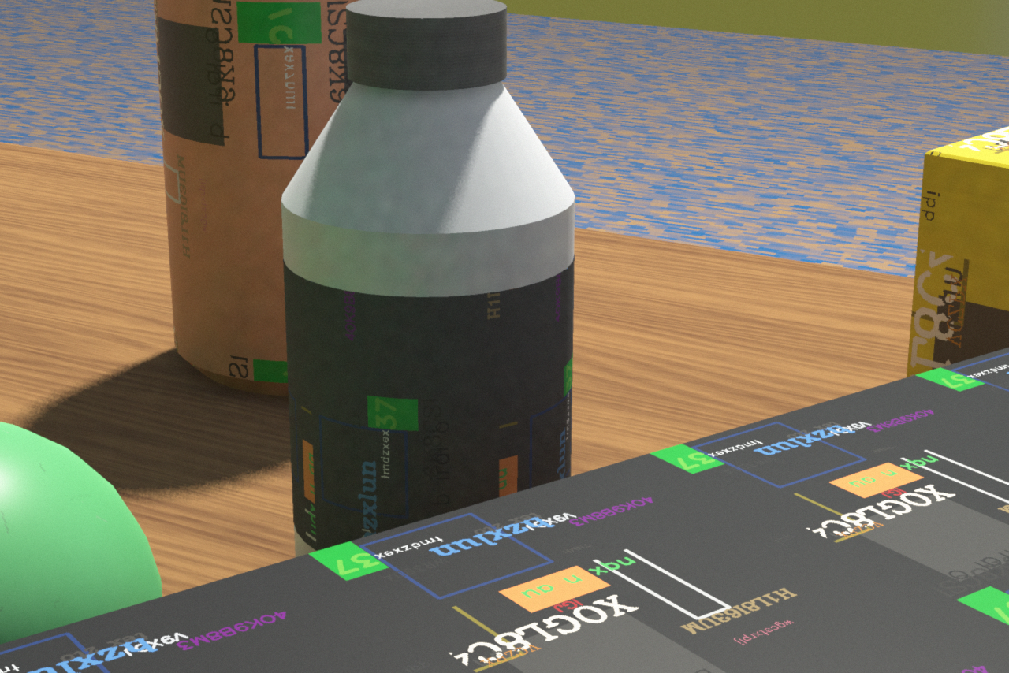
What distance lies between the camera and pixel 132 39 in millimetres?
5059

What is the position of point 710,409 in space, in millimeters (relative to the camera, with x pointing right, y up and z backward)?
(54, -19, -458)

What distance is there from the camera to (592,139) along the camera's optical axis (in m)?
3.803

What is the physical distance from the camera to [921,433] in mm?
293

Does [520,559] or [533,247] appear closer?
[520,559]

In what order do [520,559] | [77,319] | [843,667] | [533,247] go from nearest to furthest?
[843,667]
[520,559]
[533,247]
[77,319]

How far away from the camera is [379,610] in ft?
0.763

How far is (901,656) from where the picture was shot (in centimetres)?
22.1

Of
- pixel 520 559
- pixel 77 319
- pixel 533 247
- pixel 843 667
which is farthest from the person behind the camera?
pixel 77 319

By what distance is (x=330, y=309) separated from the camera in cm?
32.2

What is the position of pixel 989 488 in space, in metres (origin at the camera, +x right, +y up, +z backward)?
(0.075, -0.023, -0.271)

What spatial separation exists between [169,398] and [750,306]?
0.184 meters

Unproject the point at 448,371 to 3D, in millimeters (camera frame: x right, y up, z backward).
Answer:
(-10, -6, -320)

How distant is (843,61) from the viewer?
475.4 centimetres

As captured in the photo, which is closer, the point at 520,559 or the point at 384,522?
the point at 520,559

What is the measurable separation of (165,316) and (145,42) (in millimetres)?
4658

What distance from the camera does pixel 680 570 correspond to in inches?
9.61

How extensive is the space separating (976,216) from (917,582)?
23.0 cm

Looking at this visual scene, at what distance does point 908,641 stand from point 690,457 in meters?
0.065

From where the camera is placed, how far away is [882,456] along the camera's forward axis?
28.3 cm

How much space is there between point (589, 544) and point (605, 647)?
0.030 m

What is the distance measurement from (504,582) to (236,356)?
0.233 m
